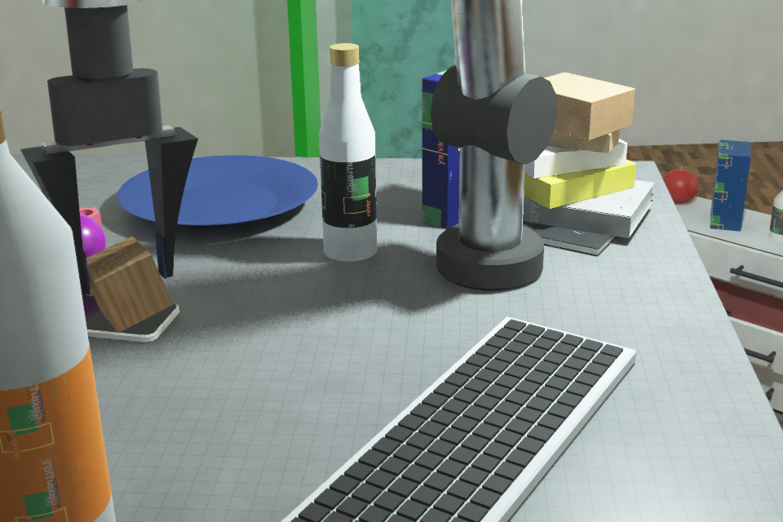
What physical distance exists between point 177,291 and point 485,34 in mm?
410

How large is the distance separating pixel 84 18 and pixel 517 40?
0.460 metres

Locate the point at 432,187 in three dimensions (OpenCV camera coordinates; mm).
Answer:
(48, -86, 1232)

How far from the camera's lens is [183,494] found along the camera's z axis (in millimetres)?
785

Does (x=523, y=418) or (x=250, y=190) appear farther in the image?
(x=250, y=190)

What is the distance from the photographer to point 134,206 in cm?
126.9

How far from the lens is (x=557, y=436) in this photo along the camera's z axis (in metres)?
0.823

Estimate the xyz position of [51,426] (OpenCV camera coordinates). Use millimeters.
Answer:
(-209, 102, 648)

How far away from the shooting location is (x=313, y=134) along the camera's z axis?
3599 millimetres

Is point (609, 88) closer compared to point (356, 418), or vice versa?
point (356, 418)

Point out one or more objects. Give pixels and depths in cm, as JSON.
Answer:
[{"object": "bottle", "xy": [347, 164], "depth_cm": 111.3}, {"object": "keyboard", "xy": [476, 432], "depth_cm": 82.4}]

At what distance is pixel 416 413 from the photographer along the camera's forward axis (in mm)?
850

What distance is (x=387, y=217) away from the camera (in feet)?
4.186

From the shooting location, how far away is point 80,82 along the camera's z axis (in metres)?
0.693

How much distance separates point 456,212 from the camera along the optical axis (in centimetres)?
124.5

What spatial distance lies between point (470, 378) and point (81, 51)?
420mm

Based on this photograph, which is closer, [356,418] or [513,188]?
[356,418]

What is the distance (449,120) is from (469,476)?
1.341ft
